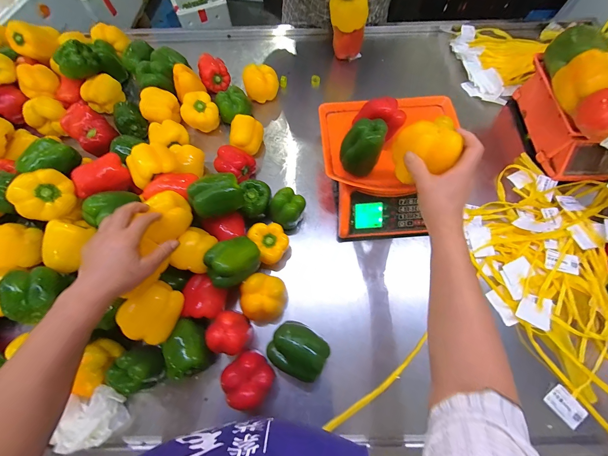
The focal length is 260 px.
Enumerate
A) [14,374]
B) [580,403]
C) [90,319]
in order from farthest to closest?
[580,403] → [90,319] → [14,374]

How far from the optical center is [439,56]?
841 mm

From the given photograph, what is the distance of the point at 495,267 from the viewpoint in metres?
0.564

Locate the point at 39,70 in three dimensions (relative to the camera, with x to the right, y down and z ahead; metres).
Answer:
(-0.701, -0.418, 0.695)

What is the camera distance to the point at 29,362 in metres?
0.289

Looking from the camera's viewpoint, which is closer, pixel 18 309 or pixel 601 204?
pixel 18 309

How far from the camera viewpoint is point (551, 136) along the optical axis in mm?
642

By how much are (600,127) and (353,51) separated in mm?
619

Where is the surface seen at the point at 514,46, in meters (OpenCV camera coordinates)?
(0.631, -0.544, 0.785)

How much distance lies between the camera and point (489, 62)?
77.7cm

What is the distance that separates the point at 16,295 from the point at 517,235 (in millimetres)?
964

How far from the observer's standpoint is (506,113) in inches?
30.68

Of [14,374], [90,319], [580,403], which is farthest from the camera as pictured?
[580,403]

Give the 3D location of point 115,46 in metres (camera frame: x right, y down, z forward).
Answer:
(-0.553, -0.535, 0.770)

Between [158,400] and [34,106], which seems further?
[34,106]

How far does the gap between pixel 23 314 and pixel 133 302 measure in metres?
0.196

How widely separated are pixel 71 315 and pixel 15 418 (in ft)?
0.346

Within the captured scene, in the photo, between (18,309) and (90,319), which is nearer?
(90,319)

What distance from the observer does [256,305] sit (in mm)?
471

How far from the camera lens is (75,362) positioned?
32.9 cm

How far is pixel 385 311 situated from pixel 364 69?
2.699 feet

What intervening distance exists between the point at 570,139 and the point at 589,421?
0.572 metres

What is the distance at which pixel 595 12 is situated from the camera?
35.77 inches
